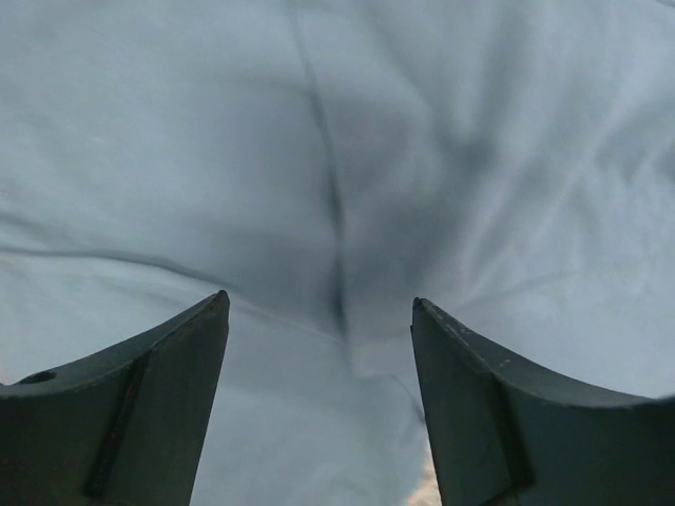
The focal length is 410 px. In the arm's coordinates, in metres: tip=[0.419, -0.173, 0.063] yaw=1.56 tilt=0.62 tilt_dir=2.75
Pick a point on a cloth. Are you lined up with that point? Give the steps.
Cloth: at (331, 162)
Spot straight below the gripper: (298, 263)
Offset right in the image: about 0.015 m
Offset up in the image: about 0.046 m
Image right, in the arm's axes = (cos(yaw), sin(yaw)) = (cos(1.56), sin(1.56)) = (0.011, 1.000)
Image up, in the arm's axes = (-sin(yaw), cos(yaw)) = (-1.000, 0.011)
Move = offset right * image right + offset up * image up = 0.015 * (0.011, 1.000) + 0.046 * (-1.000, 0.011) = (-0.046, 0.016) m
Target = tip + move = (0.419, -0.173) + (-0.046, 0.016) = (0.373, -0.157) m
Length of the move = sqrt((-0.046)^2 + 0.016^2) = 0.049 m
Lined up (within 0.02 m)? 0.049 >= 0.02, so no
